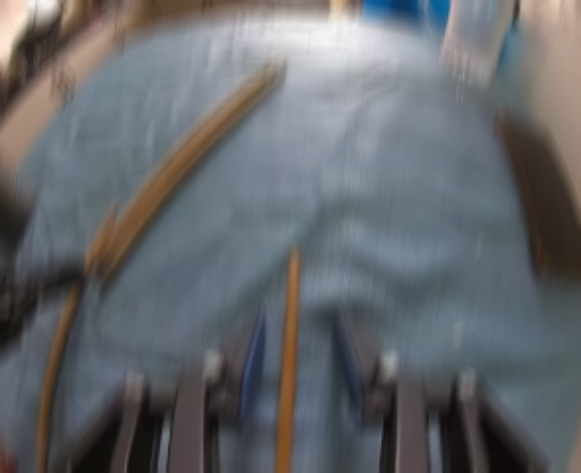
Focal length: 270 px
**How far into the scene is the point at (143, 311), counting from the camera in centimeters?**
13.3

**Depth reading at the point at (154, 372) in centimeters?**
11.7

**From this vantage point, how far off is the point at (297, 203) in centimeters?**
15.6

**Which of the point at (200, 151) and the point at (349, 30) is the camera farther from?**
point at (349, 30)

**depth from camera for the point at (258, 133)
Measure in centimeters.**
18.6

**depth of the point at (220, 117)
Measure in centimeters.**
19.2

